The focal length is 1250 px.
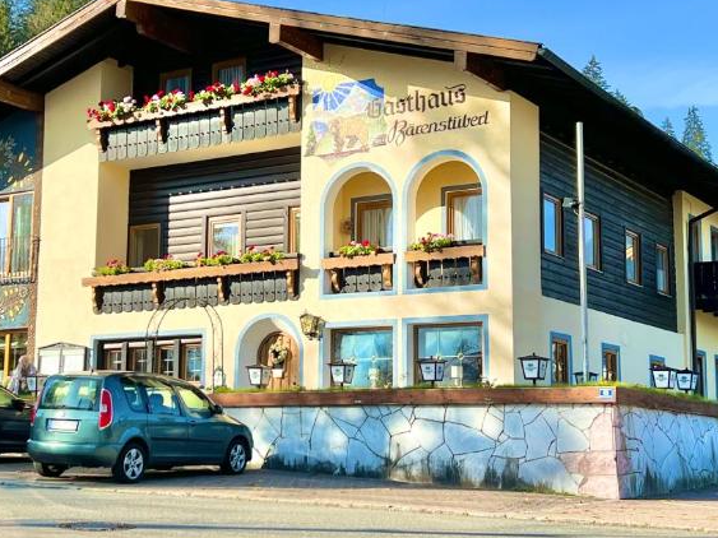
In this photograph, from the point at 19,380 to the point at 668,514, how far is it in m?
16.1

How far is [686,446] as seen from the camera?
2063 centimetres

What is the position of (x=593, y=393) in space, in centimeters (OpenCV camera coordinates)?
(338, 179, 1817)

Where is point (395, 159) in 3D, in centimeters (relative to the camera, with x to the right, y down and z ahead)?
(70, -208, 2380)

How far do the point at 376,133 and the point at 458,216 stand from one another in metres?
2.25

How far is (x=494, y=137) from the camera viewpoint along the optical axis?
74.7ft

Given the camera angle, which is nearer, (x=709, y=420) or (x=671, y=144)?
(x=709, y=420)

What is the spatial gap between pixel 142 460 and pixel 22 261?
37.2 ft

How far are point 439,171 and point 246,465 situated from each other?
689 cm

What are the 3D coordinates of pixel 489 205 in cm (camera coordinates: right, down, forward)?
(235, -115, 2270)

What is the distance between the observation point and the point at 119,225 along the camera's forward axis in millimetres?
28183

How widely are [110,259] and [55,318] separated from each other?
1842mm

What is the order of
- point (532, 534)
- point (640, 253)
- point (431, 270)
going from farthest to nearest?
point (640, 253)
point (431, 270)
point (532, 534)

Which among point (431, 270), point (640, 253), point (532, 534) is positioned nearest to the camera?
point (532, 534)

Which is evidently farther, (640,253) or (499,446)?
(640,253)

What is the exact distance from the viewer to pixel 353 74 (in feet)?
80.7

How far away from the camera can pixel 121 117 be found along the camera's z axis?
2698cm

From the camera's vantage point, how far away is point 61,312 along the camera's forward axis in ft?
90.2

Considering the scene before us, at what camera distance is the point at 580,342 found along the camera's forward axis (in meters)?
24.9

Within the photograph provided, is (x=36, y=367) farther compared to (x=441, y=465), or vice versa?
(x=36, y=367)

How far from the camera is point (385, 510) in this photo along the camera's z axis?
1554 centimetres

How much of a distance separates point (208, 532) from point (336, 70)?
14569 millimetres

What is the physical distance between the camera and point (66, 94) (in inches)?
1125
